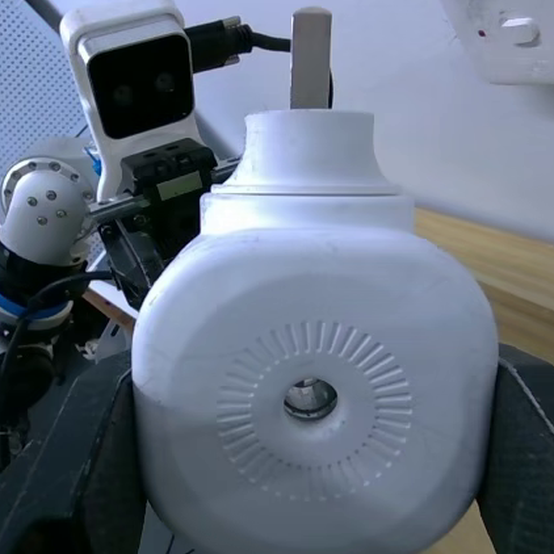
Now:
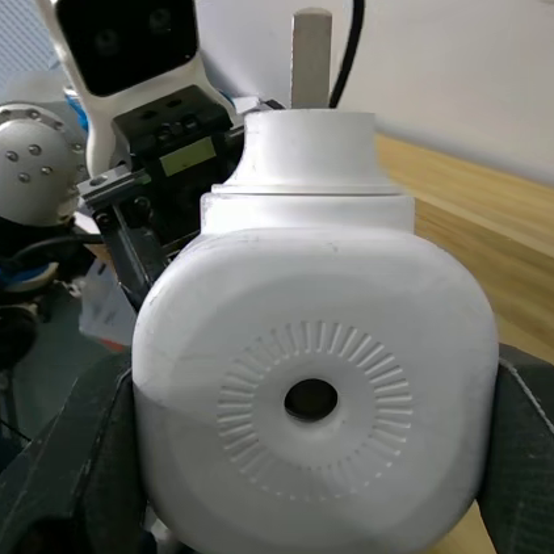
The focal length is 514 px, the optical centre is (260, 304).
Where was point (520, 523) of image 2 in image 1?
on the gripper
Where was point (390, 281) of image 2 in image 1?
moved
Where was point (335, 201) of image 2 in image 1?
moved
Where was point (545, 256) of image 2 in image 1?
[524, 301]
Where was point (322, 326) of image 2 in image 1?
moved
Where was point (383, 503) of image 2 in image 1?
moved
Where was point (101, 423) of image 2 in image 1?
on the gripper
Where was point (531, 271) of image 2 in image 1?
[512, 315]
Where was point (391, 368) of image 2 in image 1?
moved
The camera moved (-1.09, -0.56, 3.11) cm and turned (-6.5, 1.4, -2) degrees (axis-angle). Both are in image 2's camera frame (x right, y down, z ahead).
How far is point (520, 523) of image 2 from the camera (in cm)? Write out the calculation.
In image 1: it moves with the camera, so can't triangulate
Depth by eye ≈ 7.2 cm
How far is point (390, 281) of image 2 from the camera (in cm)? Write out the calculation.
In image 1: it moved, so can't triangulate
Depth by eye ≈ 7.4 cm
